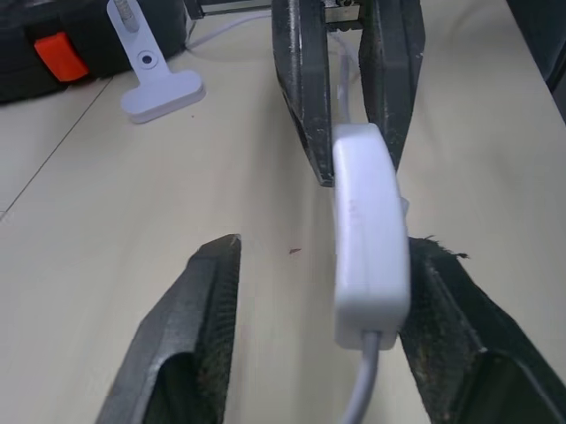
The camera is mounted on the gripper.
Depth estimate for the switch, please.
70 mm
How wide does the switch measure?
14 mm
